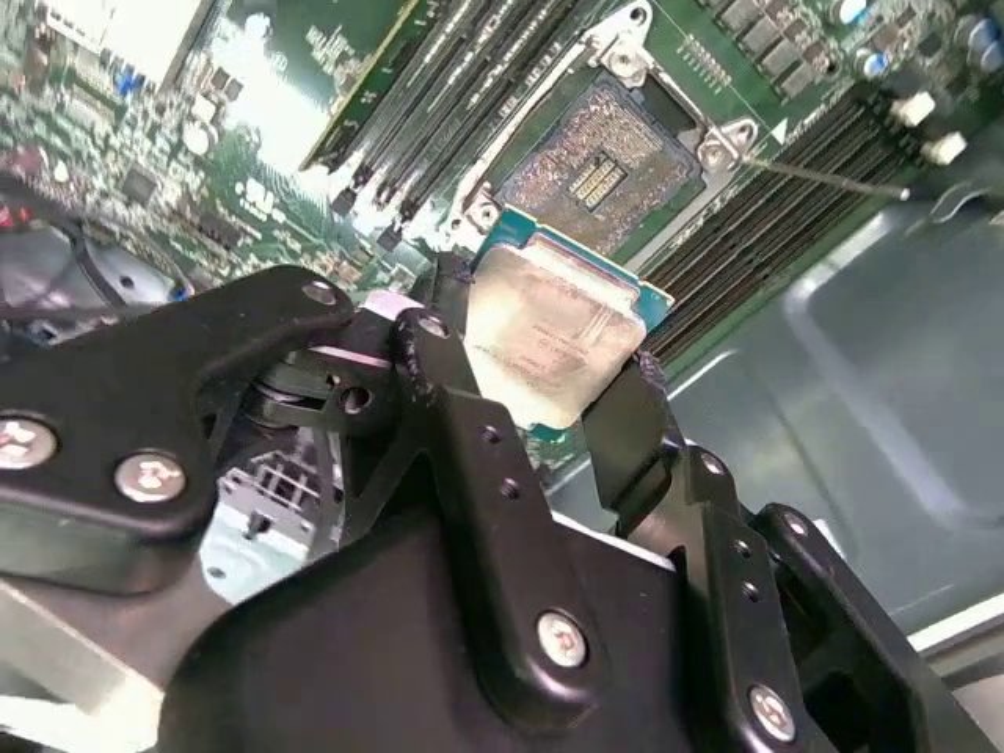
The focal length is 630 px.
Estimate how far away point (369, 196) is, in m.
0.231
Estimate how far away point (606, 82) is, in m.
0.207
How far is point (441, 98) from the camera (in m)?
0.213
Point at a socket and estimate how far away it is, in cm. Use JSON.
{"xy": [604, 157], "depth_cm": 22.1}
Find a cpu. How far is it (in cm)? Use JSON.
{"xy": [549, 333], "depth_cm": 14.6}
